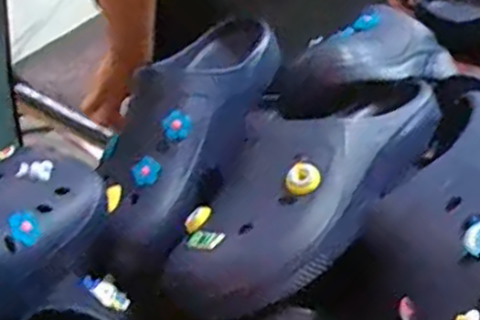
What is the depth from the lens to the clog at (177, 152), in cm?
64.7
